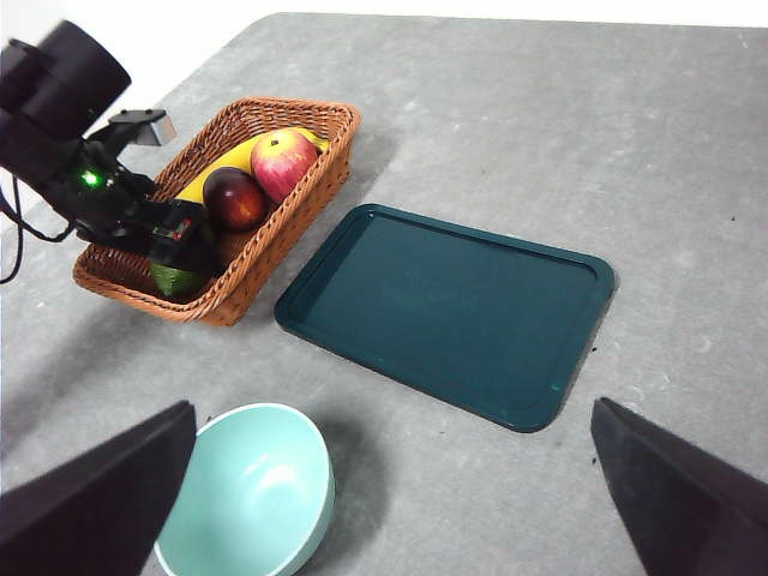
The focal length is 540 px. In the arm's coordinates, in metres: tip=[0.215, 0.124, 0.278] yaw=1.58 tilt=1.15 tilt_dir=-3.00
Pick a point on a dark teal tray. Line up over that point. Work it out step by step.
Dark teal tray: pixel (478, 318)
Spot straight below the gripper: below the image
Offset right in the image ~ 0.000 m
Offset up in the image ~ 0.223 m
Image right, in the arm's axes = (cos(yaw), sin(yaw)) = (cos(1.58), sin(1.58)) = (-0.009, 1.000)
Image up, in the arm's axes = (-sin(yaw), cos(yaw)) = (-1.000, -0.009)
Move = offset right * image right + offset up * image up = 0.000 * (-0.009, 1.000) + 0.223 * (-1.000, -0.009) = (-0.223, -0.002) m
New position = tip + move = (0.215, 0.124) + (-0.223, -0.002) = (-0.008, 0.122) m
Distance to move = sqrt((-0.223)**2 + (-0.002)**2) = 0.223 m
Already lined up (within 0.02 m)? 0.223 >= 0.02, so no
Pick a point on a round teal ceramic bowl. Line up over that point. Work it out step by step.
Round teal ceramic bowl: pixel (252, 510)
Spot straight below the gripper: below the image
Offset right in the image ~ -0.177 m
Offset up in the image ~ 0.087 m
Image right, in the arm's axes = (cos(yaw), sin(yaw)) = (cos(1.58), sin(1.58)) = (-0.009, 1.000)
Image up, in the arm's axes = (-sin(yaw), cos(yaw)) = (-1.000, -0.009)
Move = offset right * image right + offset up * image up = -0.177 * (-0.009, 1.000) + 0.087 * (-1.000, -0.009) = (-0.085, -0.178) m
New position = tip + move = (0.215, 0.124) + (-0.085, -0.178) = (0.130, -0.054) m
Distance to move = sqrt((-0.085)**2 + (-0.178)**2) = 0.197 m
Already lined up (within 0.02 m)? 0.197 >= 0.02, so no
